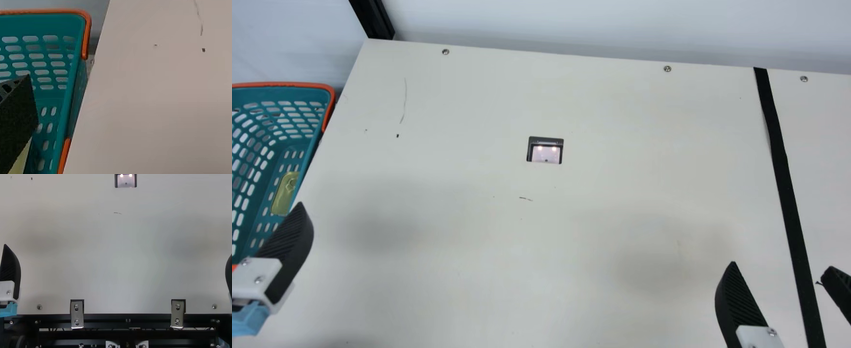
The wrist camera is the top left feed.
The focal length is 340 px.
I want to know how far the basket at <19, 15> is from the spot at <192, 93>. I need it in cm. 33.0 centimetres
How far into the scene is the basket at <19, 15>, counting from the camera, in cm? 56.1 centimetres
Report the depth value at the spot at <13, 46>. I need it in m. 0.607 metres
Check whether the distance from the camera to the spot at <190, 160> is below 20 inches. Yes
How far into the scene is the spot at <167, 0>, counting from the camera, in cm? 46.6 centimetres
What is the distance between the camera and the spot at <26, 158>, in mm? 543 millimetres
